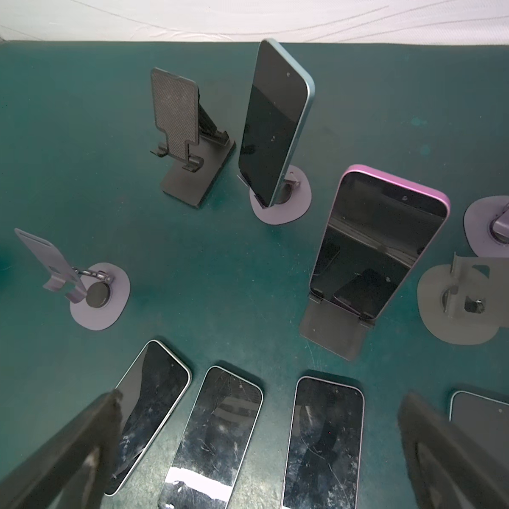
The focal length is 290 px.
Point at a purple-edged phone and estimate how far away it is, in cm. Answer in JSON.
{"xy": [387, 214], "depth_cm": 19.8}
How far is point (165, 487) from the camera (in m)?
0.305
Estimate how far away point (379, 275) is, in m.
0.237
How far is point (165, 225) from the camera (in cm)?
40.6
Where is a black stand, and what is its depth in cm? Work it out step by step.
Pixel: (187, 119)
Edge pixels: (192, 81), (194, 206)
Span in the image = √((194 − 192)² + (206 − 81)²) = 125 px
Physical span ≈ 14.9 cm
Distance from the camera = focal length × physical span ÷ span in the image = 290 × 14.9 ÷ 125 = 34.6 cm
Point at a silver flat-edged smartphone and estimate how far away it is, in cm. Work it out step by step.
Pixel: (201, 478)
Edge pixels: (183, 435), (243, 458)
Span in the image = √((243 − 183)² + (458 − 435)²) = 64 px
Physical span ≈ 7.0 cm
Distance from the camera = focal length × physical span ÷ span in the image = 290 × 7.0 ÷ 64 = 31.7 cm
